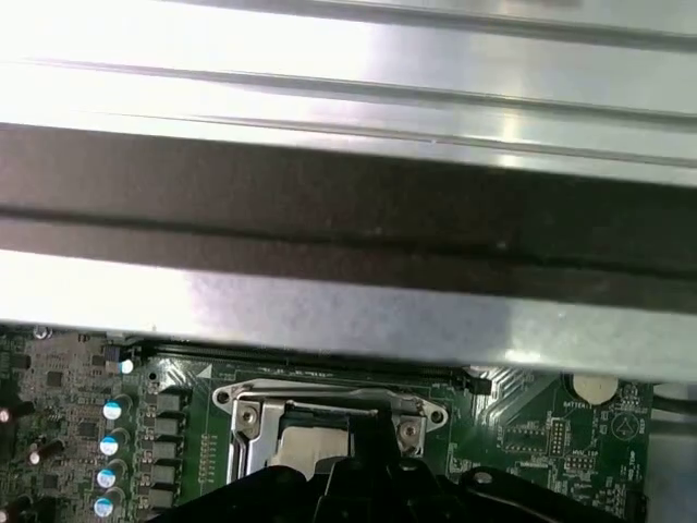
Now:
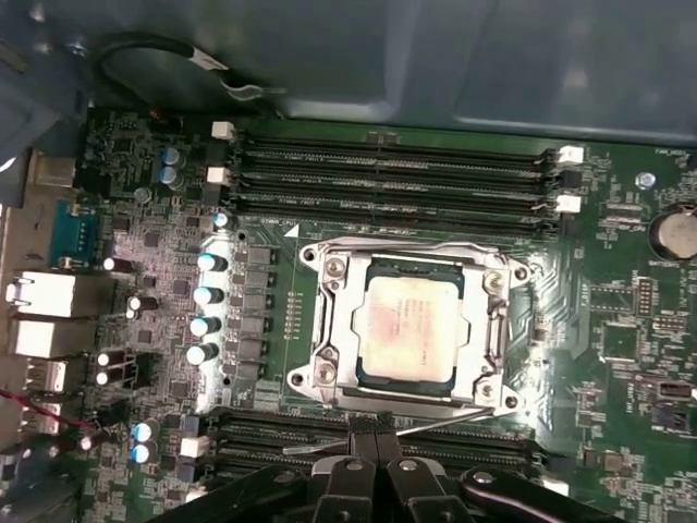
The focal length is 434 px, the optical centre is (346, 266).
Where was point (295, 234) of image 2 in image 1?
[208, 375]
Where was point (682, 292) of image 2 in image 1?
[593, 432]
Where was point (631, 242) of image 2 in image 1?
[547, 383]
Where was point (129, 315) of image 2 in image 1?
[31, 462]
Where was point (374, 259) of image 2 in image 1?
[288, 406]
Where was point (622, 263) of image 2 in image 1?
[537, 404]
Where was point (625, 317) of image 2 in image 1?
[538, 458]
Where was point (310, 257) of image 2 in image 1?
[224, 399]
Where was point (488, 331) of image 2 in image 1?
hidden
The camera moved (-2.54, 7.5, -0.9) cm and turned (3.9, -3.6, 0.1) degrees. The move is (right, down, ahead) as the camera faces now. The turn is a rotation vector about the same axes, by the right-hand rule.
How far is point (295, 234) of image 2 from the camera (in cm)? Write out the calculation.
Same point in image 1: (208, 375)
Lens distortion: small
Corrected for the turn = (208, 375) rotated by (-3.9, 3.6, -0.1) degrees = (235, 405)
Parallax in y = 405 - 234 = 171 px
Pixels from centre = 405 - 266 = 139 px
Depth = (focal length × move down - pixels from centre × move ahead) / parallax = (434 × 7.5 - 139 × (-0.9)) / 171 = (3255 - (-125.1)) / 171 = 3380.1 / 171 = 19.8 cm
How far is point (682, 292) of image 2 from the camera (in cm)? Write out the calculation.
Same point in image 1: (593, 432)
Lens distortion: small
Corrected for the turn = (593, 432) rotated by (-3.9, 3.6, -0.1) degrees = (639, 474)
Parallax in y = 474 - 292 = 182 px
Pixels from centre = 474 - 266 = 208 px
Depth = (focal length × move down - pixels from centre × move ahead) / parallax = (434 × 7.5 - 208 × (-0.9)) / 182 = (3255 - (-187.2)) / 182 = 3442.2 / 182 = 18.9 cm
